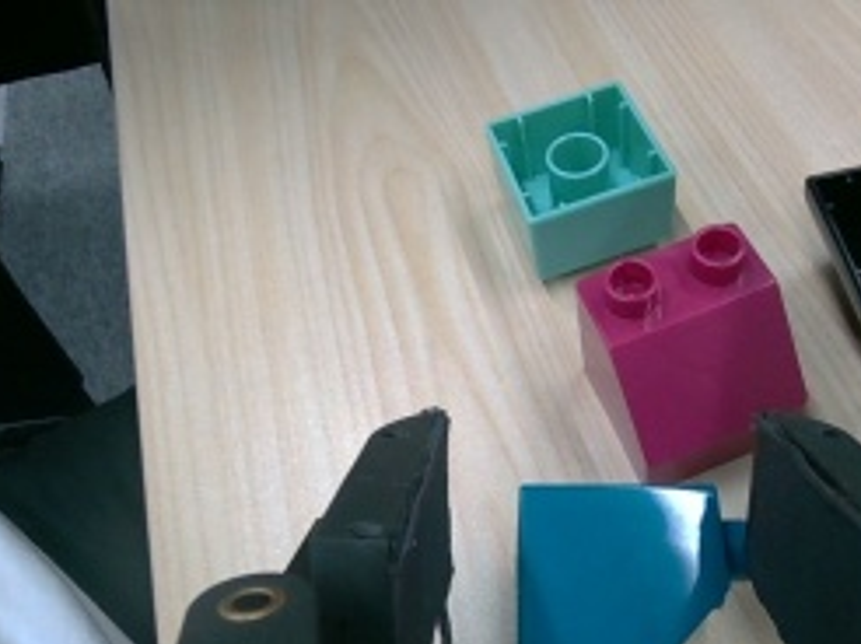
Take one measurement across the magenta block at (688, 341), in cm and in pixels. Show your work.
Real size ≈ 4.0 cm
Endpoints: (653, 250), (732, 456)
Size in the image = √((732 − 653)² + (456 − 250)²) = 221 px
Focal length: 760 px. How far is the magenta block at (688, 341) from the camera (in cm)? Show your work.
Distance = focal length × real size / size in the image = 760 × 4.0 / 221 = 13.8 cm
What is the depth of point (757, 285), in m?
0.13
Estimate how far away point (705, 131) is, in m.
0.19
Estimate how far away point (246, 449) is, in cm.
16.0
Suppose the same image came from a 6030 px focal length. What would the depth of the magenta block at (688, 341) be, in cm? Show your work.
Distance = focal length × real size / size in the image = 6030 × 4.0 / 221 = 109.1 cm
